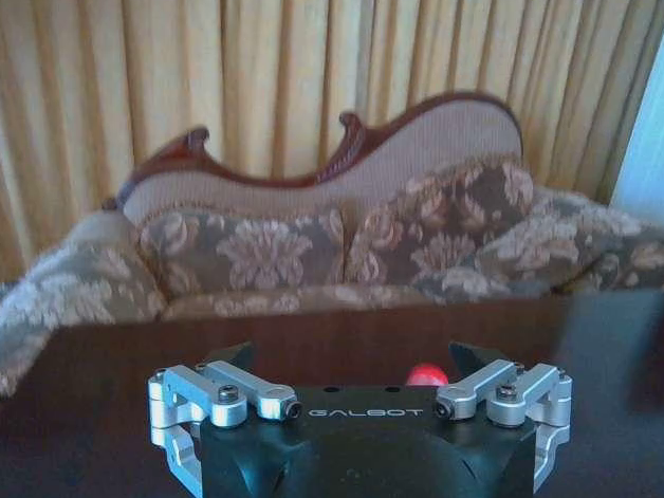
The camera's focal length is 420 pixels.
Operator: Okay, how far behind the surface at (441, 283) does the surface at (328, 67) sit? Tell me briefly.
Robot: 0.61 metres more distance.
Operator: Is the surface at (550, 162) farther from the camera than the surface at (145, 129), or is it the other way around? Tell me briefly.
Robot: That would be the surface at (550, 162).
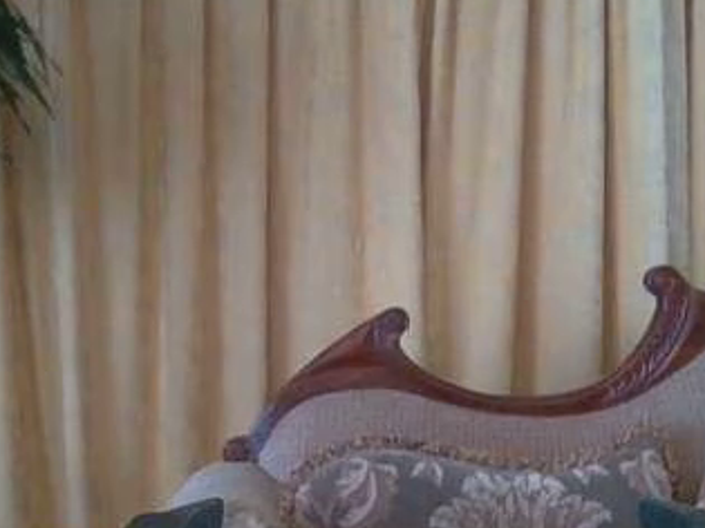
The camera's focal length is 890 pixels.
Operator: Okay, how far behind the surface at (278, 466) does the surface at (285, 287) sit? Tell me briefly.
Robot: 0.64 metres more distance.
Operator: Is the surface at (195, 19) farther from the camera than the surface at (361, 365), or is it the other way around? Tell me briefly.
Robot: That would be the surface at (195, 19).
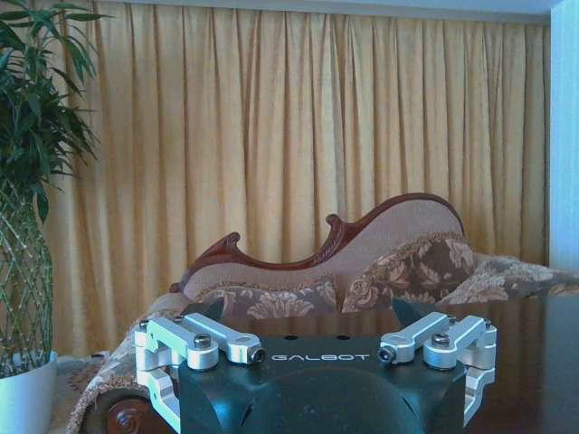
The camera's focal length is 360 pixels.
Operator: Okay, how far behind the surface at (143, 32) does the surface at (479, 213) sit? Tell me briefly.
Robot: 0.46 metres more distance.
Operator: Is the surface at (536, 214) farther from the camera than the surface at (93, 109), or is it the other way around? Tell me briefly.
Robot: That would be the surface at (536, 214).
